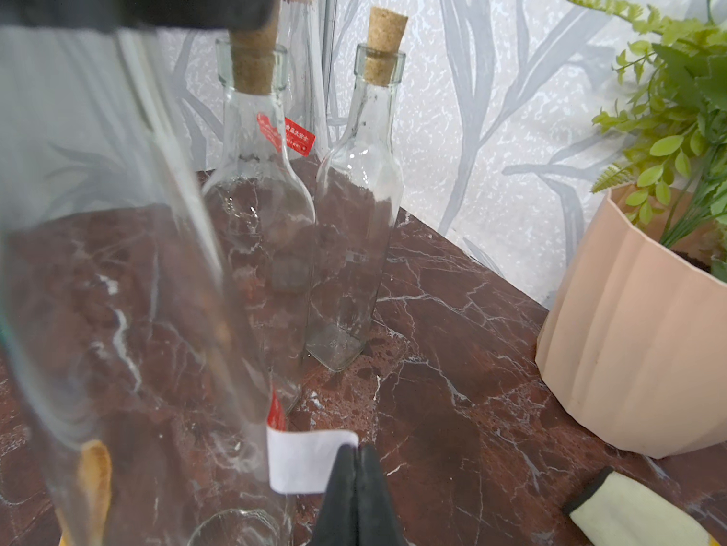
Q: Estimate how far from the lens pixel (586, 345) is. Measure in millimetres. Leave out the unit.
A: 297
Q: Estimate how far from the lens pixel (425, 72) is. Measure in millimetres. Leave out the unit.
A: 539
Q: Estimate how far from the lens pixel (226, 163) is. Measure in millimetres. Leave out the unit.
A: 157
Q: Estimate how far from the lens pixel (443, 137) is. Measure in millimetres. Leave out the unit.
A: 548
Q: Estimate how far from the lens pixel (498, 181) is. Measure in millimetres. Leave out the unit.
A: 499
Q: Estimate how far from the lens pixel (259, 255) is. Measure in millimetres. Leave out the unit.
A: 175
